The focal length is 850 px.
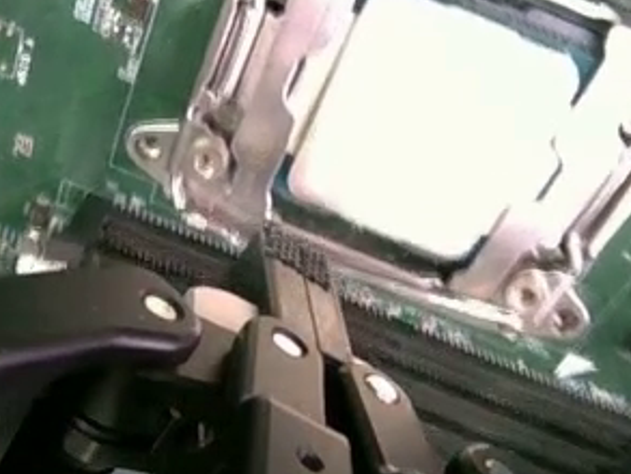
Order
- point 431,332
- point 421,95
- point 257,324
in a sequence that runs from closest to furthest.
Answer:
point 257,324
point 421,95
point 431,332

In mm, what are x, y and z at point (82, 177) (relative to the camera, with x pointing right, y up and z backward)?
(-50, 13, -181)

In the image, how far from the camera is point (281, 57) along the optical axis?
15.6cm

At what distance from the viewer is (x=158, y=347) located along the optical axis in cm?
10.7

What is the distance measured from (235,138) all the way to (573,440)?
0.343 feet

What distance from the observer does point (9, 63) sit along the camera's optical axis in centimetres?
16.9

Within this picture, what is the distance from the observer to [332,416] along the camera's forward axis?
125 mm

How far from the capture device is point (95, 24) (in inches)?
6.44

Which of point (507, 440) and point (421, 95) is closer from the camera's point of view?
point (421, 95)

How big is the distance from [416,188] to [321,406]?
63 mm

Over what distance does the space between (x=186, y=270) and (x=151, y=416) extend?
0.238 ft

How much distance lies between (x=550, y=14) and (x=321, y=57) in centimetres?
3.8

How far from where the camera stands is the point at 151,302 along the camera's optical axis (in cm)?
11.6

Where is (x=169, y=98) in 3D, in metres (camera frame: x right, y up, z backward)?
(-0.029, 0.027, -0.170)

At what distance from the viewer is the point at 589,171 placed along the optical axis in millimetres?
163

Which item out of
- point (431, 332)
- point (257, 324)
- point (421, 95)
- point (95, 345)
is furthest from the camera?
point (431, 332)

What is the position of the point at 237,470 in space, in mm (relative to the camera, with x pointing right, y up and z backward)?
(-8, -25, -89)

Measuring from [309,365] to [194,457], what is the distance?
0.022m

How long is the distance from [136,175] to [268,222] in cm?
3.0

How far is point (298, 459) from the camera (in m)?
0.093

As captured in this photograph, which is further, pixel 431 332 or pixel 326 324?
pixel 431 332

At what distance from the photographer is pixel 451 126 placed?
0.159 meters

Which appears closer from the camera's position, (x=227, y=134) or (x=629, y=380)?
(x=227, y=134)
